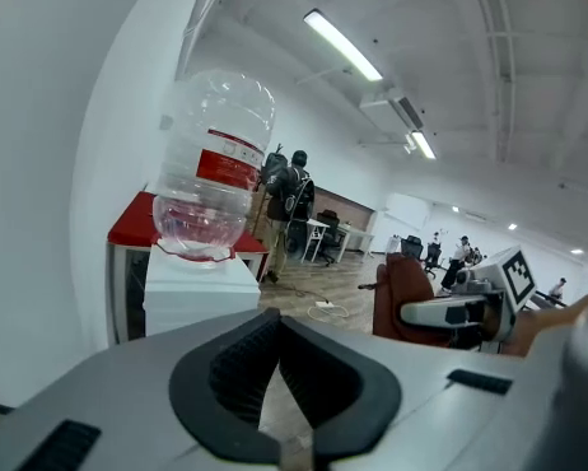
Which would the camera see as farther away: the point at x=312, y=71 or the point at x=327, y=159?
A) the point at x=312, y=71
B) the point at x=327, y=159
B) the point at x=327, y=159

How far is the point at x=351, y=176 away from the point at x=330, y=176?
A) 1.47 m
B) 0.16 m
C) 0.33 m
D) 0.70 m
D) 0.70 m

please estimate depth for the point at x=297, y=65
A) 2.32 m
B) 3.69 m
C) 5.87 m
A) 2.32 m

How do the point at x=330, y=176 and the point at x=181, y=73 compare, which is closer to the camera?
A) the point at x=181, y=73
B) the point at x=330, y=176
A) the point at x=181, y=73

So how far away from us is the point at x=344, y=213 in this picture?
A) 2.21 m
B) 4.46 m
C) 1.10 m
B) 4.46 m

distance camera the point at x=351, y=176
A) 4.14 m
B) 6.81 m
A) 4.14 m

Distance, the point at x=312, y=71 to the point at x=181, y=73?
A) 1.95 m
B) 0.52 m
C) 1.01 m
A) 1.95 m

